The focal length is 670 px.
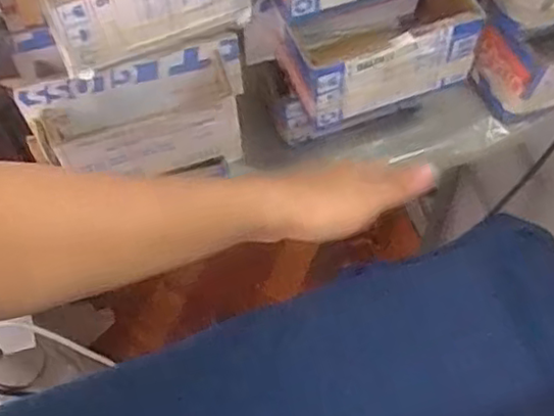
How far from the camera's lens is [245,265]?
0.871 metres

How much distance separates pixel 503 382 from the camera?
41.5cm

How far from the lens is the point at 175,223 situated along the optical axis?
1.364 ft

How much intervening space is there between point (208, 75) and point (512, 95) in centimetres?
30.1

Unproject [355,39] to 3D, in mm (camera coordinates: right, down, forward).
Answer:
(75, -160, 668)

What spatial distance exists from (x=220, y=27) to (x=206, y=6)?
0.026m

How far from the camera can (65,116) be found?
22.31 inches

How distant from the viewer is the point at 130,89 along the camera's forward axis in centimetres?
56.8

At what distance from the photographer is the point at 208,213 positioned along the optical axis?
0.428 meters

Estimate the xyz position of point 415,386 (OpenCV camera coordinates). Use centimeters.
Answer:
(8.7, 11.3, 41.3)

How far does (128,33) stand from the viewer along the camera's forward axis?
51.3cm

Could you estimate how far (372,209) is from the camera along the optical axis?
1.556 feet

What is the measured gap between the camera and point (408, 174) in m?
0.476

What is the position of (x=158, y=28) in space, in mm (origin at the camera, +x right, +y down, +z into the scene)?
(-90, -134, 519)
